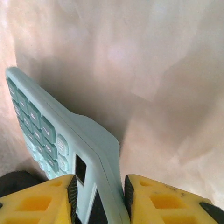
Input: Say how far the tool tip is from the light blue box @ (67, 140). Use cm. Just the number.
Output: 3.0
